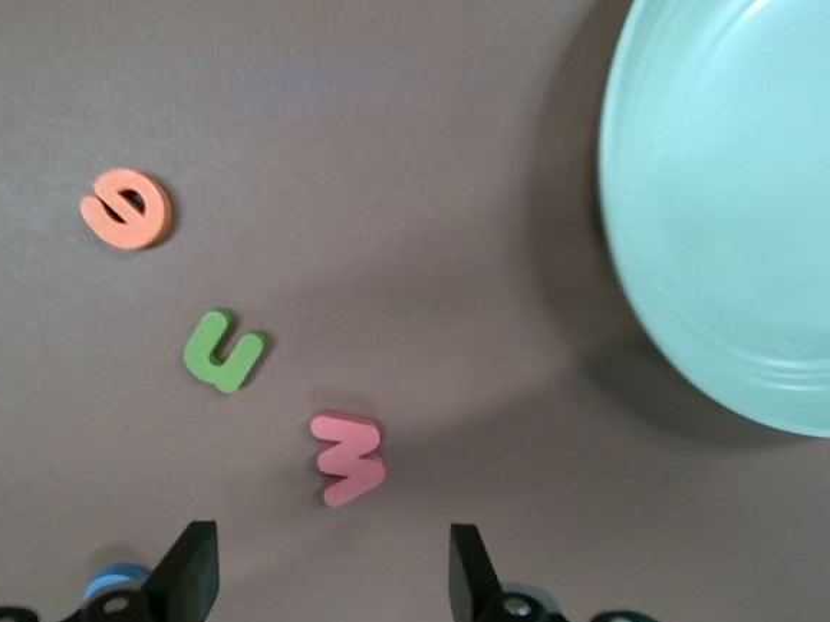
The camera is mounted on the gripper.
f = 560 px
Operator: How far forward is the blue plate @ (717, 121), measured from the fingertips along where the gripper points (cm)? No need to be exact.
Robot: 4 cm
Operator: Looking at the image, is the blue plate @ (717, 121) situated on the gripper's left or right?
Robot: right
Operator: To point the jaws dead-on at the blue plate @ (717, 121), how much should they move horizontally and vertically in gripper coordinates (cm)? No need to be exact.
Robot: right by 13 cm, then up by 13 cm
